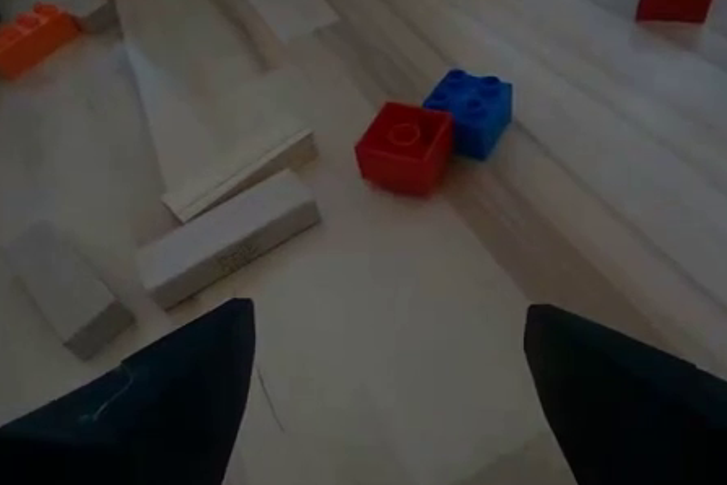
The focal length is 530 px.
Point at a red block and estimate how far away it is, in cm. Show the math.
Location: (404, 147)
Opposite edges: (359, 140), (449, 157)
Size in pixels = √((449 − 359)² + (157 − 140)²) = 92 px
Real size ≈ 3.8 cm
Distance from the camera = focal length × real size / size in pixels = 530 × 3.8 / 92 = 21.9 cm
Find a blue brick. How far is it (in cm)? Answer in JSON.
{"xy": [474, 96], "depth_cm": 23.0}
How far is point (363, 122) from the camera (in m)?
0.267
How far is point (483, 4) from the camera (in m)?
0.317
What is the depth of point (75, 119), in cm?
32.4
